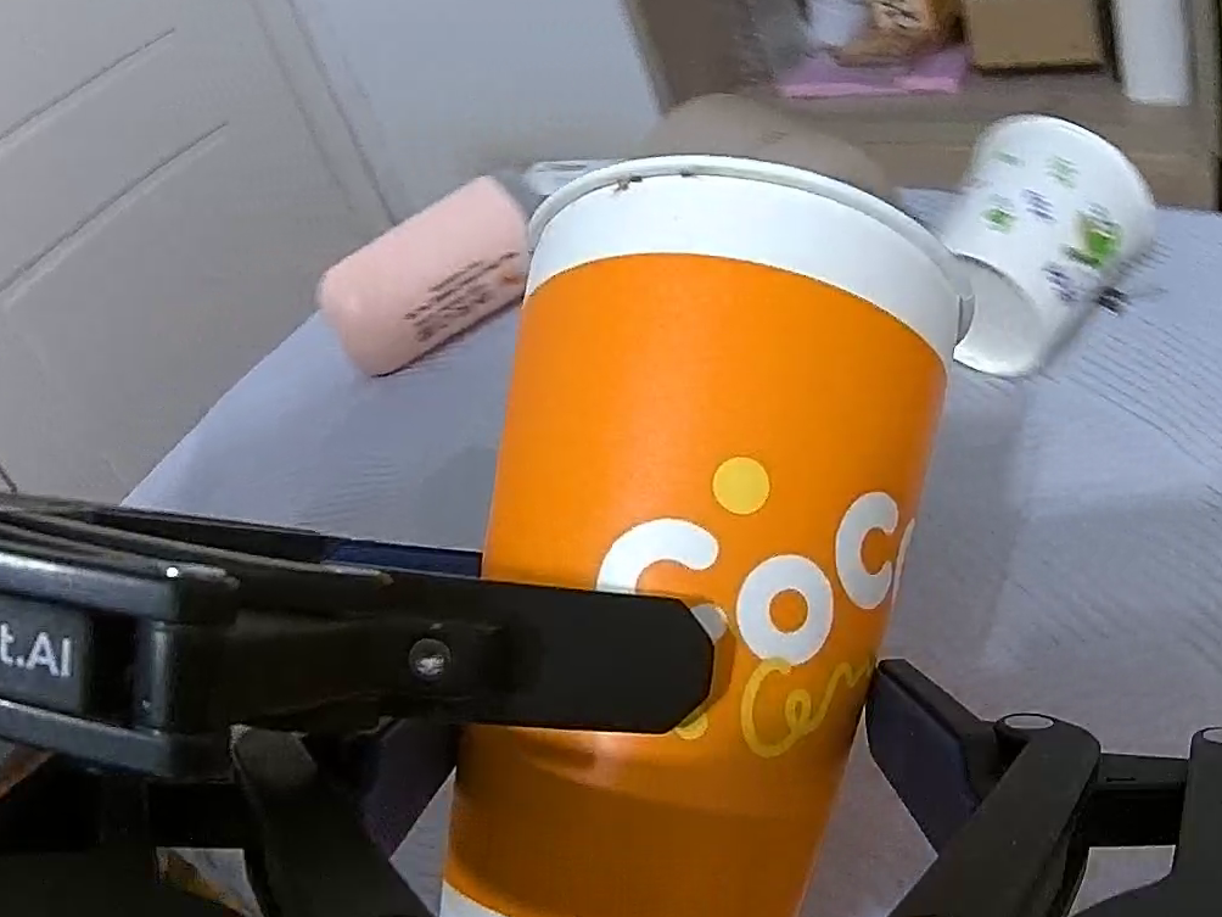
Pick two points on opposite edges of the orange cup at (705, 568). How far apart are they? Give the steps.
Physical size: about 6.1 cm
Edge pixels: (487, 536), (893, 596)
Size in the image = sqrt((893 - 487)^2 + (596 - 536)^2) = 410 px
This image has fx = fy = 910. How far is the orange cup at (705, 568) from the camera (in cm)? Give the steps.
Depth = focal length * physical size / size in the image = 910 * 6.1 / 410 = 13.5 cm
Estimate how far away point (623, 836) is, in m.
0.115
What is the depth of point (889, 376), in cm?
13.1
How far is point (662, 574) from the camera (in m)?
0.118
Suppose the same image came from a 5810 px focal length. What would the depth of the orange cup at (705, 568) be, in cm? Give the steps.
Depth = focal length * physical size / size in the image = 5810 * 6.1 / 410 = 86.4 cm
